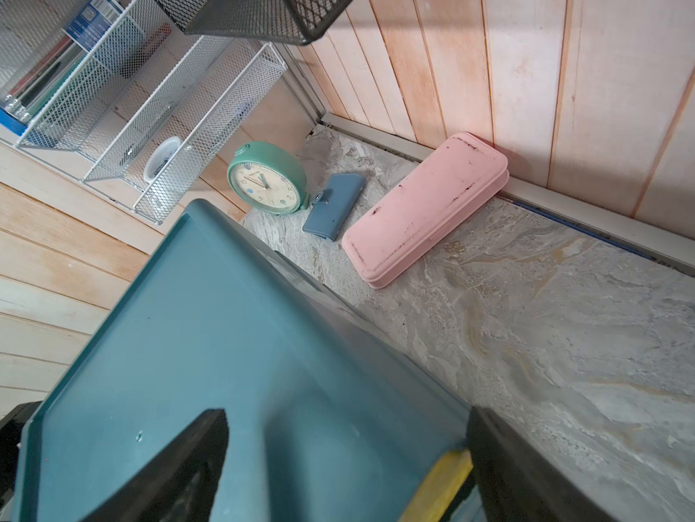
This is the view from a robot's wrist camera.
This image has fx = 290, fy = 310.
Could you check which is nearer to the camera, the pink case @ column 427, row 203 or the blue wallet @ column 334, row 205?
The pink case.

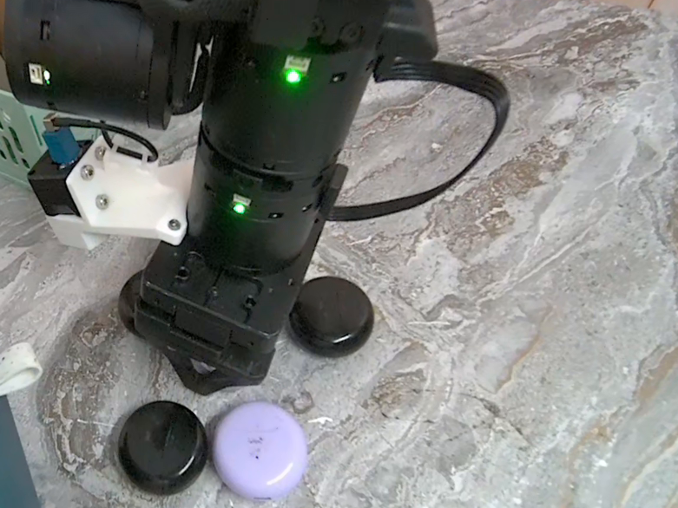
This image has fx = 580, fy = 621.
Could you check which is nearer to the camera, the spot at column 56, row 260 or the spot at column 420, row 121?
The spot at column 56, row 260.

